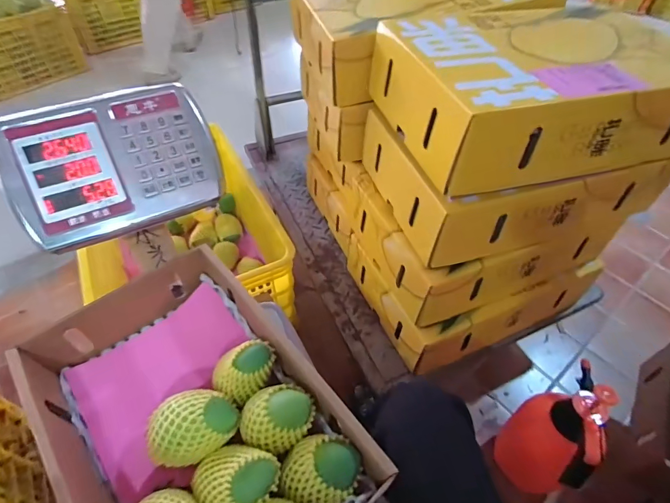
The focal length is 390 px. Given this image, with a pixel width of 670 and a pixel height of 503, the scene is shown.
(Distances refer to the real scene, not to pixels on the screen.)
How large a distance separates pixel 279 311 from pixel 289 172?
597mm

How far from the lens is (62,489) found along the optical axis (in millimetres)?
378

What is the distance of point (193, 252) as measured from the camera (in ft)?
1.956

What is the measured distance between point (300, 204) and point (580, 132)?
695 millimetres

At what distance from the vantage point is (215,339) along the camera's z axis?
0.572 metres

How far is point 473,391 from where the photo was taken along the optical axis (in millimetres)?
952

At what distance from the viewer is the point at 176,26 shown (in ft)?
6.213

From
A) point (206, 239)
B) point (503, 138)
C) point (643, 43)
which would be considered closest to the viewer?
point (503, 138)

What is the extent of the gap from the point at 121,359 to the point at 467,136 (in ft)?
1.849

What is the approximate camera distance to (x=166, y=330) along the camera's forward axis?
0.591 m

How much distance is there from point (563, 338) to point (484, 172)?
0.756 m

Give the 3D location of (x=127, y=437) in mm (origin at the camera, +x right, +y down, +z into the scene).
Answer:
(-267, 240, 496)

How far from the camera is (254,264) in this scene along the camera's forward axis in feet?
3.659

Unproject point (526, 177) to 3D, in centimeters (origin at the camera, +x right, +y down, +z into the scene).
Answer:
(25.3, -9.7, 51.2)

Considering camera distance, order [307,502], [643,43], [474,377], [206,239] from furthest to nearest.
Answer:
[206,239], [474,377], [643,43], [307,502]

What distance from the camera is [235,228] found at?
119.5 centimetres

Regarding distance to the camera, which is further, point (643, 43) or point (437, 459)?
point (643, 43)

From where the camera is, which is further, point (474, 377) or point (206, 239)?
point (206, 239)

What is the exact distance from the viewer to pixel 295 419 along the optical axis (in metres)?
0.442

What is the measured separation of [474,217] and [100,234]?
0.506 meters

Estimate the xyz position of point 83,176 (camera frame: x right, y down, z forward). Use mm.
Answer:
(-308, -91, 471)

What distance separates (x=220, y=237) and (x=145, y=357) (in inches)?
24.64

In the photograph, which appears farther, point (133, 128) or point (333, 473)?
point (133, 128)
